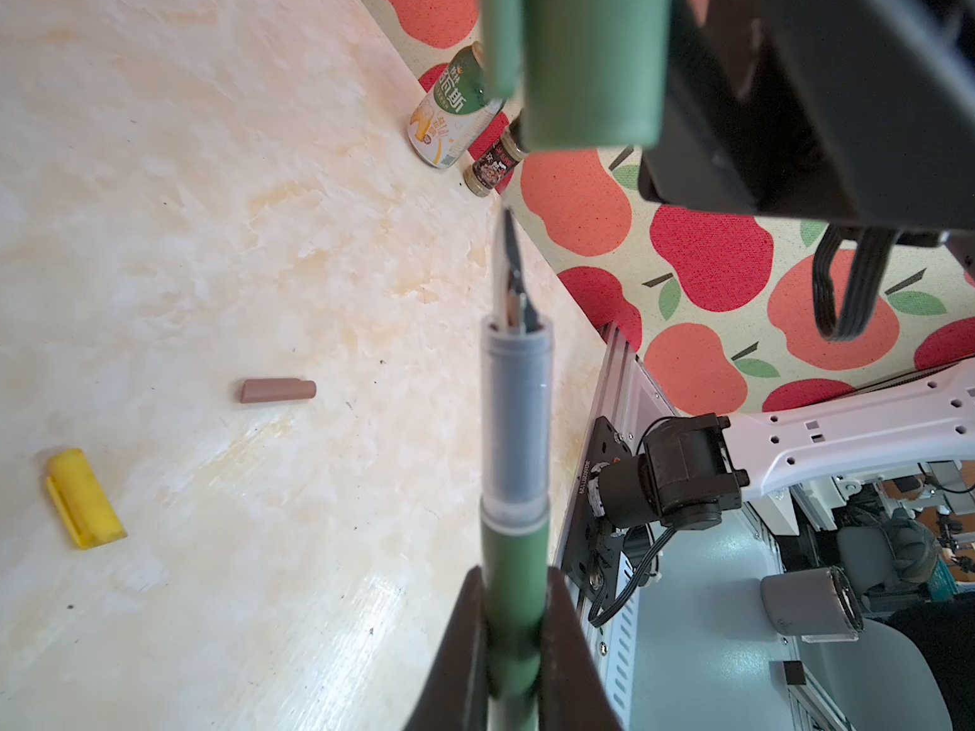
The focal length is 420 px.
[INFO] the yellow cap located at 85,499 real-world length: 4 centimetres
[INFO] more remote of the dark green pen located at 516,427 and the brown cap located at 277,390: the brown cap
